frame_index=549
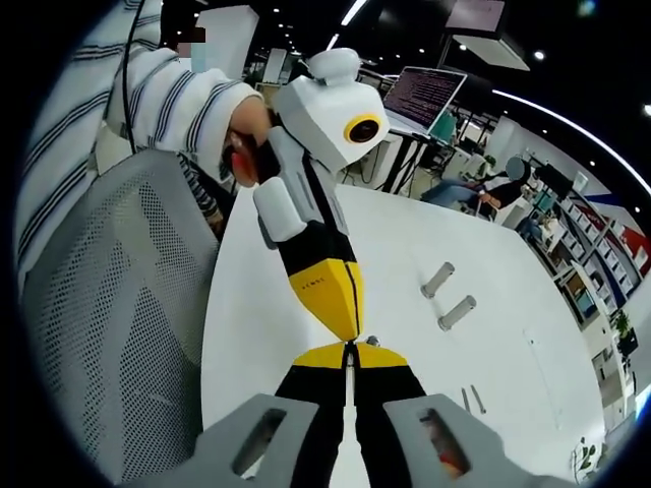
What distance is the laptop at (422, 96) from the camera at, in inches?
20.3 in or so.
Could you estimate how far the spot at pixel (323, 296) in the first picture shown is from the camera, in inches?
It's 4.2 in away.
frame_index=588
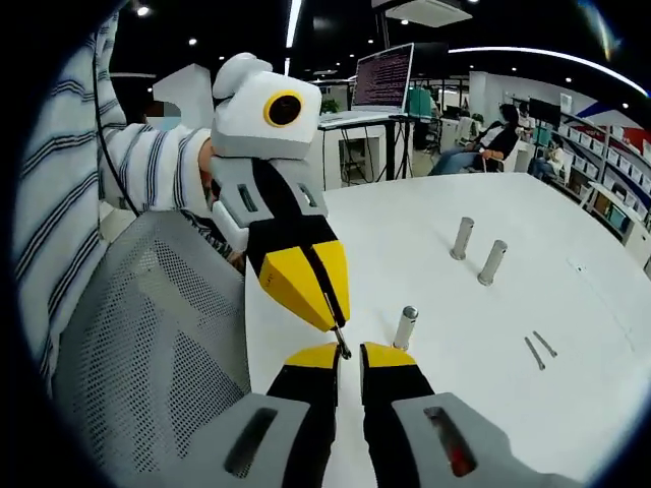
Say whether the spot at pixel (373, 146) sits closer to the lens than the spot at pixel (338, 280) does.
No
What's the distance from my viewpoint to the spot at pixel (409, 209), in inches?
It's 16.4 in away.
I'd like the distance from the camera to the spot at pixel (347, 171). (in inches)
Roughly 99.6 in from the viewpoint.
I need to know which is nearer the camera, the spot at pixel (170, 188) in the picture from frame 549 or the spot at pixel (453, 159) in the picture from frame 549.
The spot at pixel (170, 188) in the picture from frame 549 is closer to the camera.
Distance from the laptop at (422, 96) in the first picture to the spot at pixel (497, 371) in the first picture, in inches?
I get 29.0 in.
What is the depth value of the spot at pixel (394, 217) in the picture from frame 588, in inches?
The depth is 15.7 in.
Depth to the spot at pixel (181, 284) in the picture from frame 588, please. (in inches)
The depth is 7.6 in.
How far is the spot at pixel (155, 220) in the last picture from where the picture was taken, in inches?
Roughly 7.2 in.
